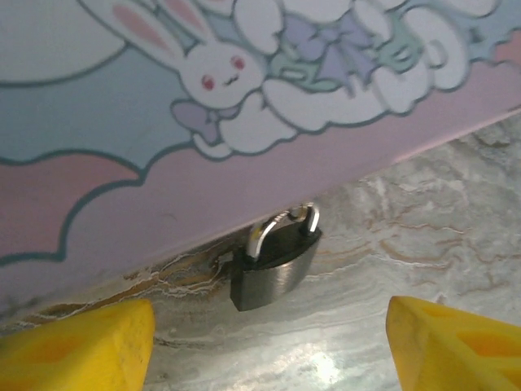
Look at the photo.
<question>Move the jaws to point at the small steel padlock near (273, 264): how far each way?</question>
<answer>right: 1mm, up: 9mm</answer>
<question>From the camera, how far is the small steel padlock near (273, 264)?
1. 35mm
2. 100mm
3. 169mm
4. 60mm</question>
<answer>2. 100mm</answer>
